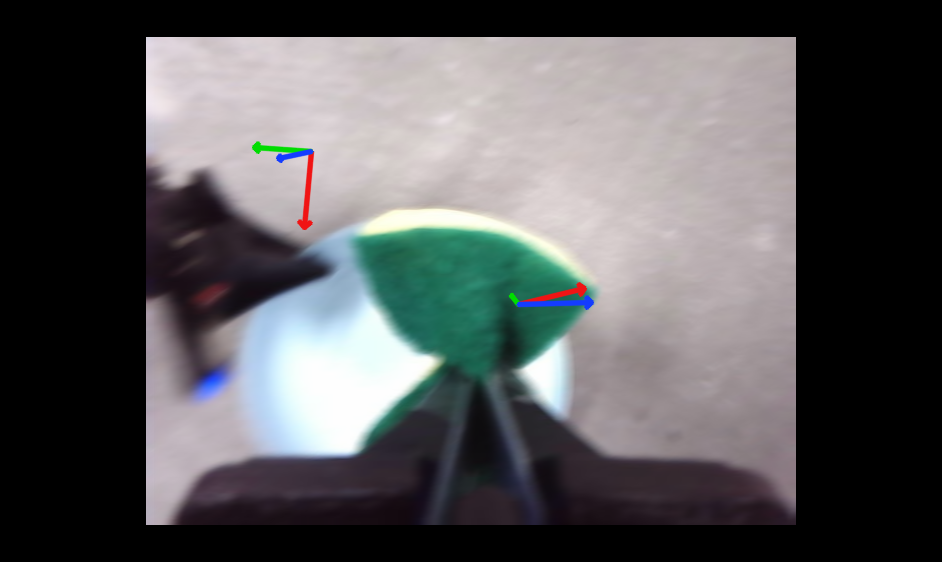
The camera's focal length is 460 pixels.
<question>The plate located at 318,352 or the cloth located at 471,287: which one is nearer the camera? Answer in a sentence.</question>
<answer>The cloth is closer to the camera.</answer>
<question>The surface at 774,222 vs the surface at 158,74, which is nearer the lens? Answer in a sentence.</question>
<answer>Pretty sure it's the surface at 774,222.</answer>
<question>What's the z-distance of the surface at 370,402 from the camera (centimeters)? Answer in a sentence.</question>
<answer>The camera is 33.4 centimetres from the surface at 370,402.</answer>
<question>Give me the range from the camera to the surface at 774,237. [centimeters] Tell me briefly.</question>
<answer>Maybe 37.9 centimetres.</answer>
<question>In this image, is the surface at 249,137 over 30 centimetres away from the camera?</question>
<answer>yes</answer>
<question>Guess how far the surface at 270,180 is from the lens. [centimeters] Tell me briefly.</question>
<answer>Looks like 46.1 centimetres.</answer>
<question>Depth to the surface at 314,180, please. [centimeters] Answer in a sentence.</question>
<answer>The depth is 45.7 centimetres.</answer>
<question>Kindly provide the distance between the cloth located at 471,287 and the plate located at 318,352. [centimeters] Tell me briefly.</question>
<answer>roughly 26.1 centimetres</answer>
